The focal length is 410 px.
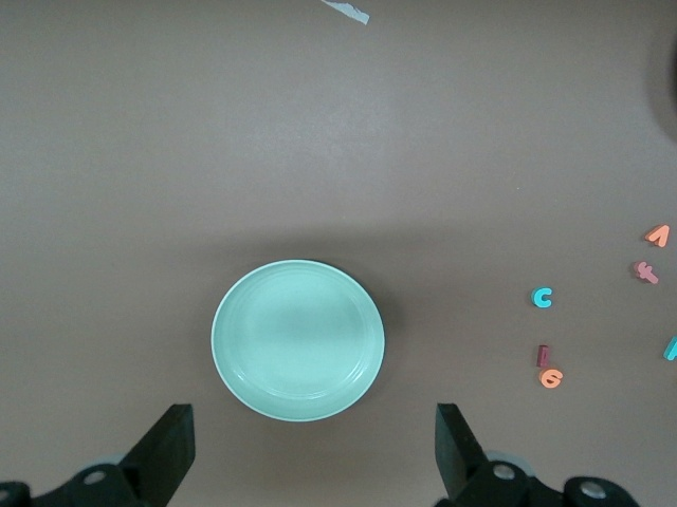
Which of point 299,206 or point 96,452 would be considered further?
point 96,452

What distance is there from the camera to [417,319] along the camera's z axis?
49.3 cm

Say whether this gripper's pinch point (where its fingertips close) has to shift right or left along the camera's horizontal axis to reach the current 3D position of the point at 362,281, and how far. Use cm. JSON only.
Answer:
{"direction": "right", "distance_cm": 3.4}

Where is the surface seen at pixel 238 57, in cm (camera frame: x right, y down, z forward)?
(-11.0, -21.3, 43.2)

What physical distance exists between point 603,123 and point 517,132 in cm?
9.7

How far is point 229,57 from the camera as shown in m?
0.43

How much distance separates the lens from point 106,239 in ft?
1.53

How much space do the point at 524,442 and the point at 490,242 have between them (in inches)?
10.66

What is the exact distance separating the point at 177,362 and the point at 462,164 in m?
0.41

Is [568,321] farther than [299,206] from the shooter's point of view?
Yes

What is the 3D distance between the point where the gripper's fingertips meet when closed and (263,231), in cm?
32.8

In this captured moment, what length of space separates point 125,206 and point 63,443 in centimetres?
31.6

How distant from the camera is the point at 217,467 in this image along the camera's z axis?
525mm

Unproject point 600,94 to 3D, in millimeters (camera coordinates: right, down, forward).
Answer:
(286, -181, 449)

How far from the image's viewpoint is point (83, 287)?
0.48m

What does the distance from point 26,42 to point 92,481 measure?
1.651 feet

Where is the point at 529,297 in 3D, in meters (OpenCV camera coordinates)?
(0.226, 0.047, 0.491)

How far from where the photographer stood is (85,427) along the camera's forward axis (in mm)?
510

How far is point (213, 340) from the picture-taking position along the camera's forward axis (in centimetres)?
46.3

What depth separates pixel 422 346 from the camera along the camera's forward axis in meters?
0.50

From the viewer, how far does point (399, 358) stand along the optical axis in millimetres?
502

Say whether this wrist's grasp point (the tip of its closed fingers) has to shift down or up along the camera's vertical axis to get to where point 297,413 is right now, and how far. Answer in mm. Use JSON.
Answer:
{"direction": "down", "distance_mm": 124}

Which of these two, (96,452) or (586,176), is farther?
(96,452)

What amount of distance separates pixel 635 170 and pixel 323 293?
0.39 m

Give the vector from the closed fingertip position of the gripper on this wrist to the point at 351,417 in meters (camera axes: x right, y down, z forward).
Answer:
(0.023, 0.139, 0.351)
